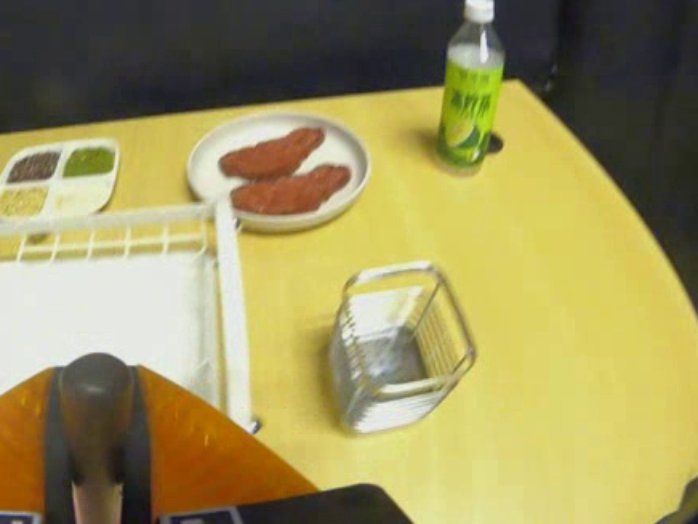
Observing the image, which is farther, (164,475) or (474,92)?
(474,92)

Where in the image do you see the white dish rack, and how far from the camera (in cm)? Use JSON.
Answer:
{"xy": [7, 316], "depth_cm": 40.2}

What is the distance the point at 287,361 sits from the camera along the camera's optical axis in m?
0.42

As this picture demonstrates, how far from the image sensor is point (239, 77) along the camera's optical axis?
0.74 m

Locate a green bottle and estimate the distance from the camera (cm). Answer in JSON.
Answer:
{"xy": [469, 85], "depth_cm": 49.7}

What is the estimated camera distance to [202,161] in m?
0.56

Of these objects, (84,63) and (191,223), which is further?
(84,63)

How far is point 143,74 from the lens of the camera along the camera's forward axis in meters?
0.68

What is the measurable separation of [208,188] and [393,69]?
456mm

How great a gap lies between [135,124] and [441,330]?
0.52 meters

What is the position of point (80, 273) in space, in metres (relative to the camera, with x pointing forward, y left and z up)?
(0.447, 0.248, -0.018)

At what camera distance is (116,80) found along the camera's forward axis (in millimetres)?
673

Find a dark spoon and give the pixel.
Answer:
[96,390]

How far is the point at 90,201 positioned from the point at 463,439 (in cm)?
46.4

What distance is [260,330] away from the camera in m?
0.43

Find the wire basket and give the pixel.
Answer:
(404, 346)

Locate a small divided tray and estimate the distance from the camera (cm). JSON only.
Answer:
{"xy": [55, 180], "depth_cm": 53.4}

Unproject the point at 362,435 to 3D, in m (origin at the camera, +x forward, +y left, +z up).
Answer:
(0.376, -0.023, -0.145)

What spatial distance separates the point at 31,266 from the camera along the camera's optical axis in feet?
1.46

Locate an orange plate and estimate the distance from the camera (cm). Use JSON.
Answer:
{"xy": [220, 457], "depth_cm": 10.2}

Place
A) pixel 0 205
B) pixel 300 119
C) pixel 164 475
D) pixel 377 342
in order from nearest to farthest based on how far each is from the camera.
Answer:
pixel 164 475 < pixel 377 342 < pixel 0 205 < pixel 300 119

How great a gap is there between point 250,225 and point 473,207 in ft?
0.77

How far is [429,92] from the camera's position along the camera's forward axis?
0.71 m
